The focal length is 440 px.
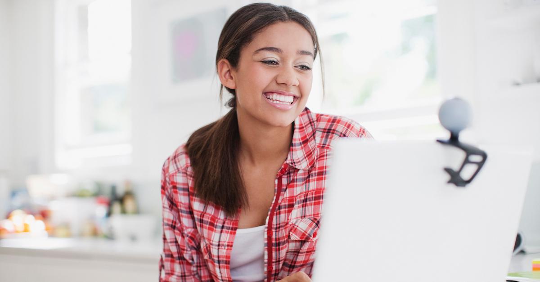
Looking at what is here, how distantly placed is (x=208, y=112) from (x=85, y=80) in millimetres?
1450

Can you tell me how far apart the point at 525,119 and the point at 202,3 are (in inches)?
69.6

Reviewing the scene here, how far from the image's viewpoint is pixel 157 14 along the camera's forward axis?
277 centimetres

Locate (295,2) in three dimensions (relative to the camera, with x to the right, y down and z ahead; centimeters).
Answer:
(13, -71, 224)

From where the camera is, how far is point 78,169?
3213mm

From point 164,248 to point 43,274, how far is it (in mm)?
1504

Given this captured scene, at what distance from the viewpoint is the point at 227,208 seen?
1.26 meters

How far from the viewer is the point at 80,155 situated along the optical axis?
11.1 feet

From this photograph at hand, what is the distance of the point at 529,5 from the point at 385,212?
1475 mm

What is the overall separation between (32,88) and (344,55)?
262 cm

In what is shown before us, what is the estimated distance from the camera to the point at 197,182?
133 centimetres

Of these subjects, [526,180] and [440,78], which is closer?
[526,180]

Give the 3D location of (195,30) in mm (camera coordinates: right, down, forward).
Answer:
(-434, -645, 2570)

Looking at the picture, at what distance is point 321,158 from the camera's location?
1.21 metres

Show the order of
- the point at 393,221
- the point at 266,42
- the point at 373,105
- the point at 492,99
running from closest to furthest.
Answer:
the point at 393,221 < the point at 266,42 < the point at 492,99 < the point at 373,105

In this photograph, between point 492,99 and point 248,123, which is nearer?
point 248,123

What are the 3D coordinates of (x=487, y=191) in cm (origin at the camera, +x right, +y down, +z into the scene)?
(24, 5, 48)

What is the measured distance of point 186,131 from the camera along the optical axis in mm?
2588

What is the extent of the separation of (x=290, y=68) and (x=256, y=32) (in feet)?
0.46

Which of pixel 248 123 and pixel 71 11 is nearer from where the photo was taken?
pixel 248 123

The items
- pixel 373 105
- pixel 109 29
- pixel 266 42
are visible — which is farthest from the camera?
pixel 109 29

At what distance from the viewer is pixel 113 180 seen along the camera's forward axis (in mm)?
2969

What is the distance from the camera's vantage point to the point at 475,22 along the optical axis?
66.3 inches
